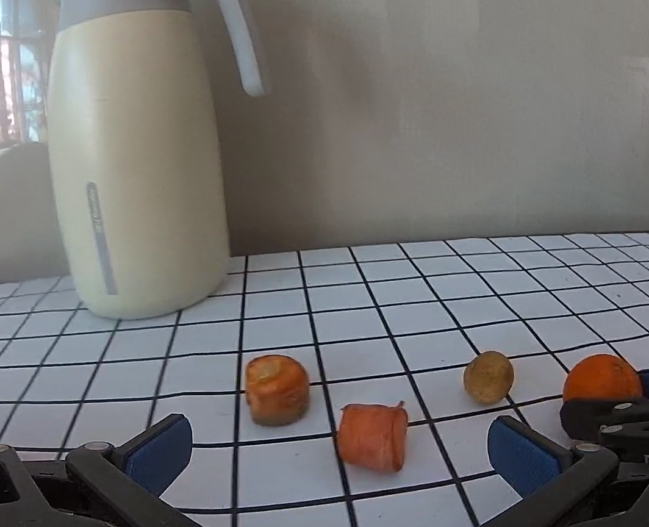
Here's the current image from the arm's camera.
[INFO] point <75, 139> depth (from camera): 272 millimeters.
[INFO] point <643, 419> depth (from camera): 125 millimeters.
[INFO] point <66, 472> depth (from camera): 79 millimeters.
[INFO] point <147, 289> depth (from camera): 311 millimeters.
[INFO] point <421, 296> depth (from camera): 341 millimeters.
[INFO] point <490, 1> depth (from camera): 397 millimeters.
